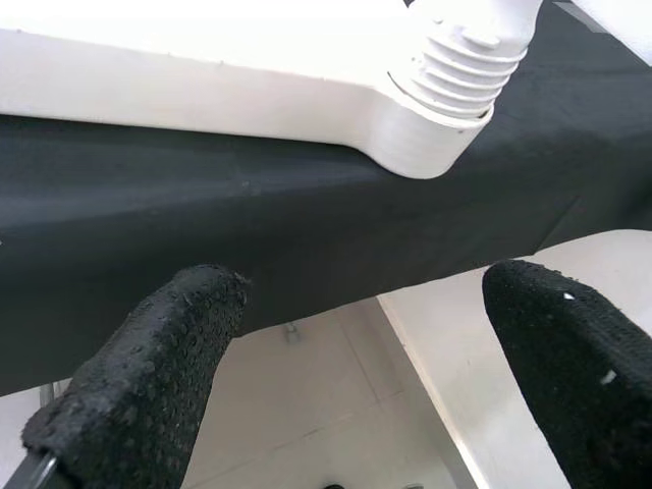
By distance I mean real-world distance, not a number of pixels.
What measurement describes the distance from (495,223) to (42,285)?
0.837ft

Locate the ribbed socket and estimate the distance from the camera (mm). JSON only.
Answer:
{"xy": [453, 77], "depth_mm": 165}

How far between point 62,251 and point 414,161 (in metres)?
0.155

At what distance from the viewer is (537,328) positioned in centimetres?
8.0

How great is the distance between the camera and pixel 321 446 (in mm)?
800

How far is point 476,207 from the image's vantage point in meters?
0.253

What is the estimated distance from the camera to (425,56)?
166mm

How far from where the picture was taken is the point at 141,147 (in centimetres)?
17.3

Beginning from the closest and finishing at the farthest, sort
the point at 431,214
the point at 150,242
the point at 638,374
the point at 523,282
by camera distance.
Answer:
the point at 638,374, the point at 523,282, the point at 150,242, the point at 431,214

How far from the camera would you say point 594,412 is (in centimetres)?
6.5

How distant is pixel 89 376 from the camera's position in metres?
0.058

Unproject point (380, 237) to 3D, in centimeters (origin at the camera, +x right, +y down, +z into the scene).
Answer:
(3.0, -0.6, 23.5)

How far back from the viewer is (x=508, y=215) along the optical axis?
0.915 ft

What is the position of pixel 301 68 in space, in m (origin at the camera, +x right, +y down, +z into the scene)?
(-0.011, -0.075, 0.172)

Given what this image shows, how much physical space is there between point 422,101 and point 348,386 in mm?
757

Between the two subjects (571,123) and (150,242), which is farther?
(571,123)

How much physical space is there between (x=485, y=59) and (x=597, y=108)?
0.203 metres

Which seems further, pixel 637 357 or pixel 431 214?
pixel 431 214
